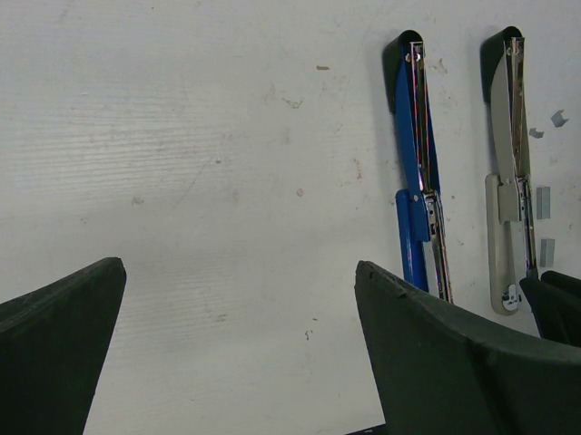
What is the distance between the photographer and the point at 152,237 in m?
0.30

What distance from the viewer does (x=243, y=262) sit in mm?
334

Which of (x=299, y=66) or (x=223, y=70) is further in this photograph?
(x=299, y=66)

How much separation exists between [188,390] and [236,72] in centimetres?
26.8

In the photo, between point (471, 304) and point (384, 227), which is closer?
point (384, 227)

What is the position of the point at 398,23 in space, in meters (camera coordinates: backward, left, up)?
(-0.372, -0.098, 0.179)

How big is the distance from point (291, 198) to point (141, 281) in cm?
14.4

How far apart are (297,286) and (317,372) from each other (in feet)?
0.28

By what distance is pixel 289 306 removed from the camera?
353 mm

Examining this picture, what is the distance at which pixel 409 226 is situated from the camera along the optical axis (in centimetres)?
38.2

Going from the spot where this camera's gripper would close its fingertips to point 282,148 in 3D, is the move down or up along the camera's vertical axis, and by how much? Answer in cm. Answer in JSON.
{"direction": "up", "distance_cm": 7.8}

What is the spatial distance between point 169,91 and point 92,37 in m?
0.07

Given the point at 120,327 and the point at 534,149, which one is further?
the point at 534,149

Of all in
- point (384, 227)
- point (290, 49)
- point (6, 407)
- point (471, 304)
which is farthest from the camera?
point (471, 304)

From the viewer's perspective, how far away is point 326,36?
1.136 ft

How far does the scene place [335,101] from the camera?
0.35 meters

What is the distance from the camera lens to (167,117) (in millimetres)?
301

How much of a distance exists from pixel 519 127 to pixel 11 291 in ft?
1.53

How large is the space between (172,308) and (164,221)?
7.2 cm

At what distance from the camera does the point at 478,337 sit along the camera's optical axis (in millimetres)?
79

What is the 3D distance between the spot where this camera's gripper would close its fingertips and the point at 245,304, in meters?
0.20

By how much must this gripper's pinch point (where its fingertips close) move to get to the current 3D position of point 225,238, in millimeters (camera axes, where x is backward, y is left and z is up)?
(-178, 35, 1)

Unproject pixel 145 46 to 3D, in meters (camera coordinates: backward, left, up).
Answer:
(-0.291, 0.111, 0.131)

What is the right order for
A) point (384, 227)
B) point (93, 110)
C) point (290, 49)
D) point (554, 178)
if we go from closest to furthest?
point (93, 110)
point (290, 49)
point (384, 227)
point (554, 178)

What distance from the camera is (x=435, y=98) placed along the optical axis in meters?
0.39

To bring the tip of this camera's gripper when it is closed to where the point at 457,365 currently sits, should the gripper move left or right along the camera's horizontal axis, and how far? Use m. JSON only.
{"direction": "right", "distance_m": 0.052}

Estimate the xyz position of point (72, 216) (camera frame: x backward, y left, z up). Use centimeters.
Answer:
(-28.0, 16.4, 0.1)
